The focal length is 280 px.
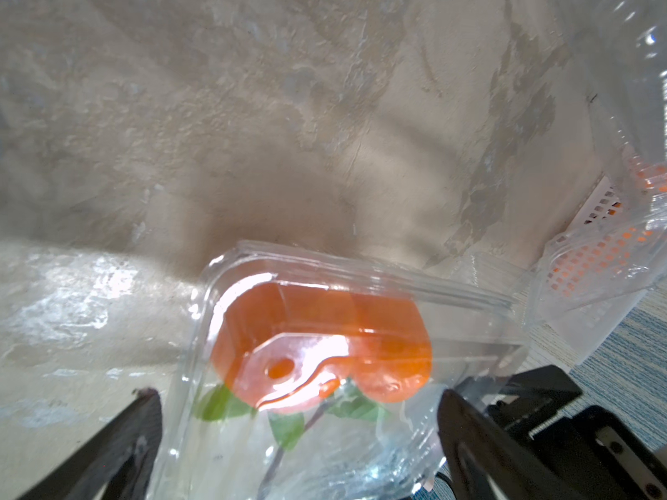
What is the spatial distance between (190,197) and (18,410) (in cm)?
11.3

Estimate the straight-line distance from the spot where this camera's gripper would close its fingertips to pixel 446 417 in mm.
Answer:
48

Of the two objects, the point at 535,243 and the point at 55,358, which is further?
the point at 535,243

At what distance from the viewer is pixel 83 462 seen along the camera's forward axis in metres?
0.057

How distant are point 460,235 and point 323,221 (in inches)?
6.45

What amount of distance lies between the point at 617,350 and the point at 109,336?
2.686ft

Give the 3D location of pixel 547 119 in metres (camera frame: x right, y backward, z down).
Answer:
(0.181, -0.260, -0.106)

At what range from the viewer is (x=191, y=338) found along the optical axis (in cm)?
14.2

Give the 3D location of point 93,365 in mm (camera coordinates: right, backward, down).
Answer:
(-109, -116, 49)

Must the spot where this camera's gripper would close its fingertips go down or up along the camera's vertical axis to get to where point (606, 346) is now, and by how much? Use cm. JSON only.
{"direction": "down", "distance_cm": 12.8}

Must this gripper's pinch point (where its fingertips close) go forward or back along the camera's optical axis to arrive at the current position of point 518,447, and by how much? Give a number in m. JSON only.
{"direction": "back", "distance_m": 0.019}

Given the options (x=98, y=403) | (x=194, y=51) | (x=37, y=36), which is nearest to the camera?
(x=37, y=36)

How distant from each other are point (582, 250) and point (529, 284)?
0.262 feet

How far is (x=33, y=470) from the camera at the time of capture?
0.400ft

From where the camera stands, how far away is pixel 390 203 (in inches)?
7.37

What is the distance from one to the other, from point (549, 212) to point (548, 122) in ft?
0.527

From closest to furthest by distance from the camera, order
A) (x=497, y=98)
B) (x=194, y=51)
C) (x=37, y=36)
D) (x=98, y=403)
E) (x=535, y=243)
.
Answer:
(x=37, y=36)
(x=194, y=51)
(x=98, y=403)
(x=497, y=98)
(x=535, y=243)

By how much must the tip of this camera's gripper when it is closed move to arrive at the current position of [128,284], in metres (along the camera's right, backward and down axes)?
(-0.076, -0.013, -0.034)

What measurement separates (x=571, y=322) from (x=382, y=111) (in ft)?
1.460

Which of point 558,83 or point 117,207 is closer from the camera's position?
point 117,207

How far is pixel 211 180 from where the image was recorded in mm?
110

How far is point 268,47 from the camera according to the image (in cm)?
10.0

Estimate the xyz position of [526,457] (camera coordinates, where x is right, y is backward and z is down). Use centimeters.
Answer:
(4.6, -7.4, 4.6)

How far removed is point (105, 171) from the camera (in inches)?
3.41

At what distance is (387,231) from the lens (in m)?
0.200

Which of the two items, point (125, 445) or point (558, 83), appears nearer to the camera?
point (125, 445)

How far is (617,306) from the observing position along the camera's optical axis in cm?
39.8
